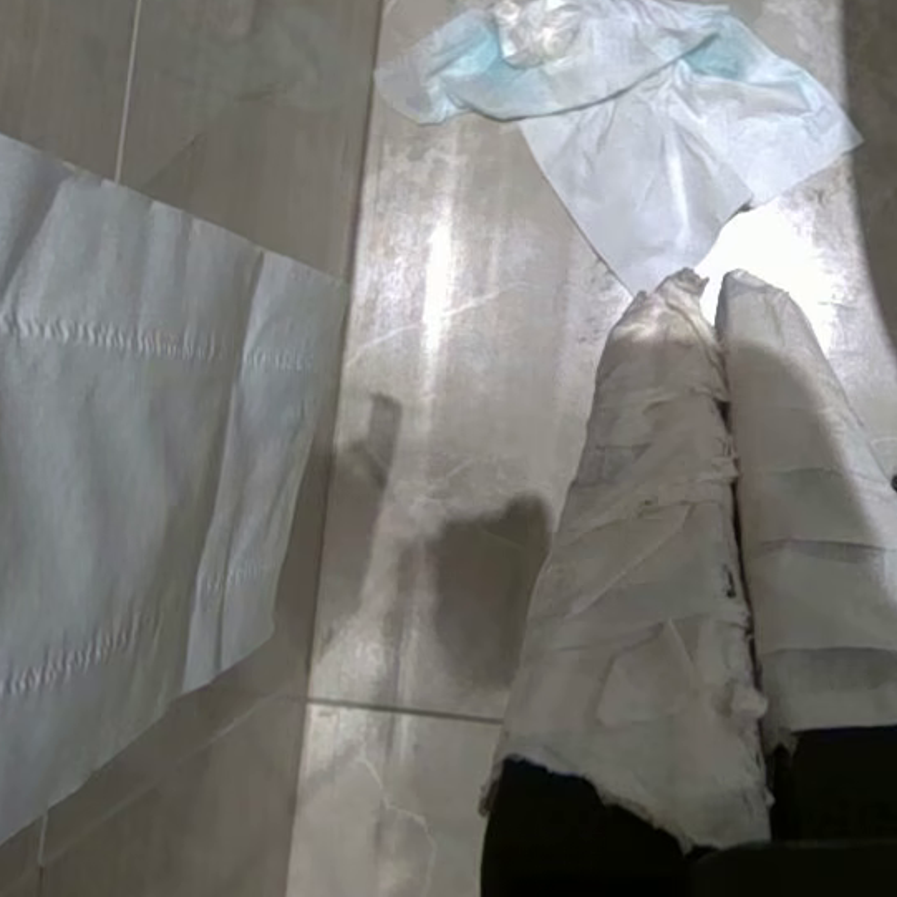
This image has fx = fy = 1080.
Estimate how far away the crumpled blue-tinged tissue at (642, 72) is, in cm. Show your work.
Actual span ≈ 13.8 cm
Edge pixels: (554, 189), (695, 3)
Span in the image = sqrt((695 - 554)^2 + (189 - 3)^2) = 233 px
Distance from the camera = focal length * actual span / span in the image = 1080 * 13.8 / 233 = 64.0 cm
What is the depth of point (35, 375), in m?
0.163
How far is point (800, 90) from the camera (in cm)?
63.9
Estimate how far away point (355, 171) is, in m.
0.632
